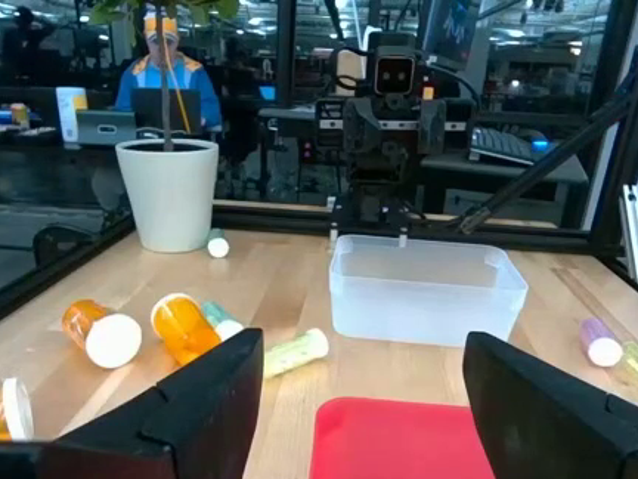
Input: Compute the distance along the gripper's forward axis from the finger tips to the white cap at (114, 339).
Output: approx. 0.259 m
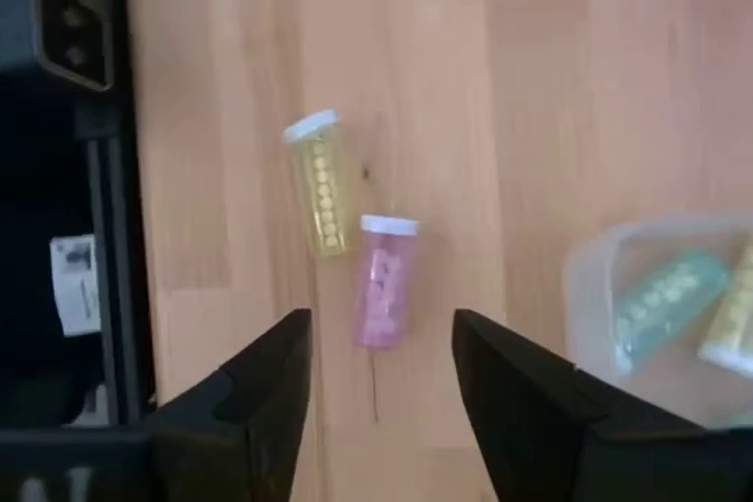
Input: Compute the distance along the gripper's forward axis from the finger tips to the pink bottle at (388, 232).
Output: approx. 0.108 m
